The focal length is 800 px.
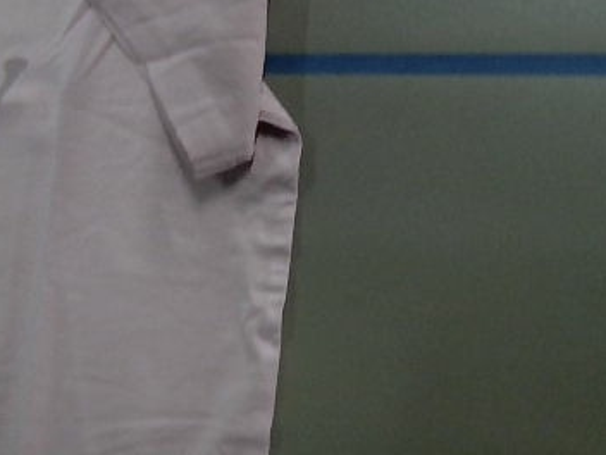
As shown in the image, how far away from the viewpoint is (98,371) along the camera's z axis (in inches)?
14.09

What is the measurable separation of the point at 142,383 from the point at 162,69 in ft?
0.462

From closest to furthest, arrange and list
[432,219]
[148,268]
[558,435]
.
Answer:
[558,435], [432,219], [148,268]

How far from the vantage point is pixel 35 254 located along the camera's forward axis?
0.373 meters

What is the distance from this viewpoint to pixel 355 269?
1.110ft

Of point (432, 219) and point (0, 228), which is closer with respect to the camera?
point (432, 219)

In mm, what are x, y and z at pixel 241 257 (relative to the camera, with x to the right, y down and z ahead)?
(-27, 13, 351)

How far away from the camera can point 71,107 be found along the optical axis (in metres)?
0.379

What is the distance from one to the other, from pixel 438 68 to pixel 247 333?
141mm

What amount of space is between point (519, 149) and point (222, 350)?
152 millimetres

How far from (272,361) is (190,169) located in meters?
0.093

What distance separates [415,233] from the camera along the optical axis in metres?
0.335

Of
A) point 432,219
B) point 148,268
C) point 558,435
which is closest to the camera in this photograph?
point 558,435

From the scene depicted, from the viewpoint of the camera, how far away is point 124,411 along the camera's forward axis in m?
0.353

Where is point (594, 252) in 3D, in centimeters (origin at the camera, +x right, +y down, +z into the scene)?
(11.8, 1.0, 31.7)

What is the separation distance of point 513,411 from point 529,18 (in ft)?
0.540

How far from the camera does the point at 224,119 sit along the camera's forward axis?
35.9cm

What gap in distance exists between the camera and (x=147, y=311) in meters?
0.357

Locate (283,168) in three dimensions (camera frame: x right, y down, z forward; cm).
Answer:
(-0.9, -2.6, 35.2)

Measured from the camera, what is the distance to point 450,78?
0.340 metres

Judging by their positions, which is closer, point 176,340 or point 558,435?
point 558,435

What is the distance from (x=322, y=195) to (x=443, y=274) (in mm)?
62

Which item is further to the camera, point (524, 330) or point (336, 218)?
point (336, 218)
